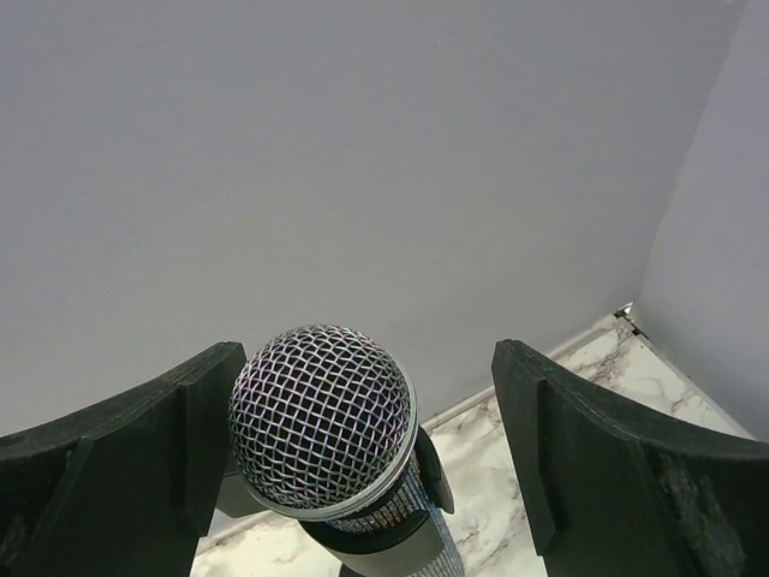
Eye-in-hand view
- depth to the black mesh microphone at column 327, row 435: 0.108 m
